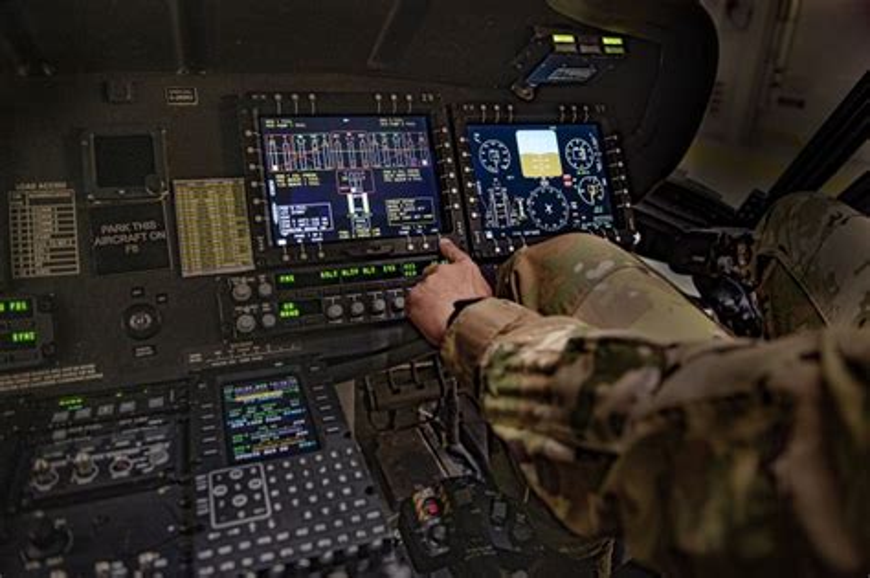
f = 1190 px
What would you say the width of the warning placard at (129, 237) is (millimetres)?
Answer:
84 millimetres.
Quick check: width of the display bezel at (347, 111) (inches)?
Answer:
10.0 inches.
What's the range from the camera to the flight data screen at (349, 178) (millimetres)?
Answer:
1414 millimetres.
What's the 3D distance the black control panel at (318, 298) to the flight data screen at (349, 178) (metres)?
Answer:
0.151 metres.
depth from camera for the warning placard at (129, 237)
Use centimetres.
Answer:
133.1 centimetres.
